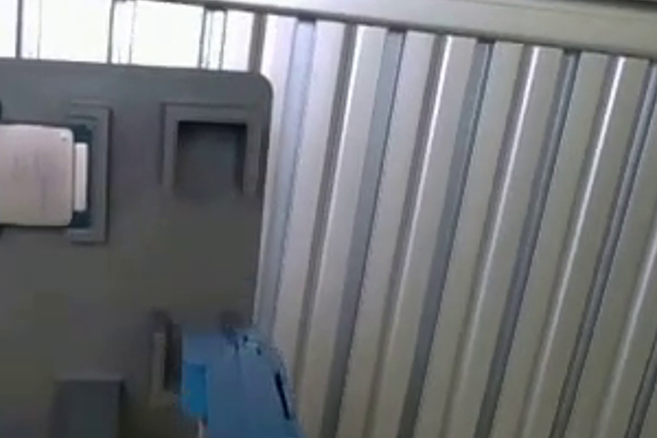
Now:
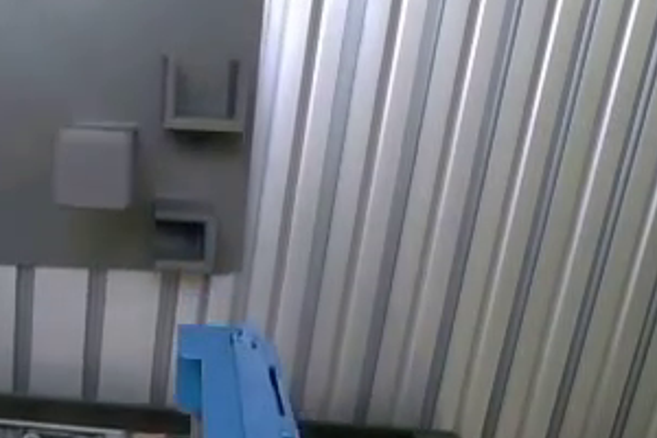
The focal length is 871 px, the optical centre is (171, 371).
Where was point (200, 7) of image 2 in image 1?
[189, 265]
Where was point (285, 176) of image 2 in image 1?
hidden
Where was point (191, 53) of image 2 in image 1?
[180, 310]
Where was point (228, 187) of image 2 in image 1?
hidden
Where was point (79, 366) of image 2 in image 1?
out of view
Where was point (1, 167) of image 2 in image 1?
out of view
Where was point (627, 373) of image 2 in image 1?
out of view
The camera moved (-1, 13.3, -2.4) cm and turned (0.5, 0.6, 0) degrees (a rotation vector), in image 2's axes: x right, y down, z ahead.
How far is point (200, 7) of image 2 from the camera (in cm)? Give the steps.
Same point in image 1: (189, 265)
Lens distortion: small
Corrected for the turn = (189, 265) rotated by (-0.5, -0.6, 0) degrees = (180, 273)
Parallax in y = 273 - 7 = 266 px
Pixels from centre = 273 - 371 = -98 px
Depth = (focal length * move down - pixels from centre * move ahead) / parallax = (871 * 13.3 - (-98) * (-2.4)) / 266 = (11584.3 - 235.2) / 266 = 11349.1 / 266 = 42.7 cm
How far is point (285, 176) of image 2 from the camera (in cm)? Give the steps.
Same point in image 1: hidden, so can't triangulate
Depth ≈ 46.0 cm
